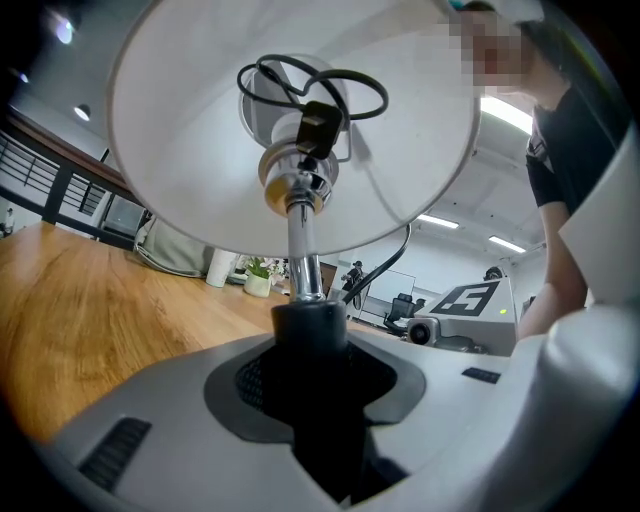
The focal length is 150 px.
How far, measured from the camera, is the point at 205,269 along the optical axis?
46.4 cm

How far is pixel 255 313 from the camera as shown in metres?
0.39

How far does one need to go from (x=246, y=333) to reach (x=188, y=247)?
36.8 cm

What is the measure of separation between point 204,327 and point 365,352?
0.901ft

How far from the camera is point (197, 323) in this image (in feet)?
0.69

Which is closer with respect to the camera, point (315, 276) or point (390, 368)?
point (390, 368)

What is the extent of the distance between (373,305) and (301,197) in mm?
4208

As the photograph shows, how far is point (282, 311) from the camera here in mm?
75

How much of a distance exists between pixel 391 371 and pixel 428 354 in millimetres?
20

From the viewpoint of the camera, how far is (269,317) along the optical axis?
1.312 ft

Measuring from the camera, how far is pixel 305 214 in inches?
3.62

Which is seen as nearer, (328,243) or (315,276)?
(315,276)

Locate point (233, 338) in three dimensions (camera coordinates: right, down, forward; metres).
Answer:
(-0.151, 0.144, 0.224)

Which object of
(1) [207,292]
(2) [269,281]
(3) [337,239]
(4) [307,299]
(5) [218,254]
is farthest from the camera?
(2) [269,281]

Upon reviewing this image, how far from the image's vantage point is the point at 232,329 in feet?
0.83

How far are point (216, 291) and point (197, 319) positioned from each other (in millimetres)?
220

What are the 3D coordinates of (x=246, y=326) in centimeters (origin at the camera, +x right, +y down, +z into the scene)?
(-15.8, 15.2, 29.0)

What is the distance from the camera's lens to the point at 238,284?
2.000 feet

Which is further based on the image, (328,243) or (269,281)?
(269,281)

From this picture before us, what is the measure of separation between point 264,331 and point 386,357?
0.31m

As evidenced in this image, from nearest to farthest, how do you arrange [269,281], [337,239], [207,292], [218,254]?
[337,239], [207,292], [218,254], [269,281]

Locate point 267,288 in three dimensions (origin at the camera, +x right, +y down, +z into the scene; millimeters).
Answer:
(-211, 130, 582)

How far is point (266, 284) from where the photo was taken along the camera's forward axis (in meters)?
0.57
